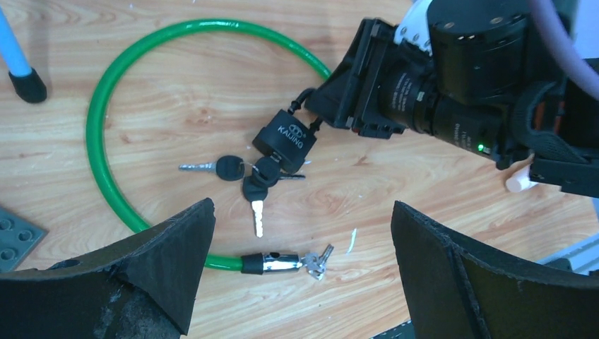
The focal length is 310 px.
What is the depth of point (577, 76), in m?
0.157
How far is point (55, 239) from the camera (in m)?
0.249
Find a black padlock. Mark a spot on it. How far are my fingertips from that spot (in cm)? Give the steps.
Where the fingertips would meet: at (302, 208), depth ≈ 14.9 cm
Black padlock: at (283, 141), depth ≈ 30.9 cm
Forward = object depth − fingertip depth = 30.9 − 14.9 = 16.0 cm
Right of the fingertips ≈ -2.0 cm
Down from the fingertips ≈ -4.8 cm
Total distance = √(forward² + right² + down²) = √(16.0² + (-2.0)² + (-4.8)²) = 16.8 cm
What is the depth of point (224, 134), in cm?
32.2
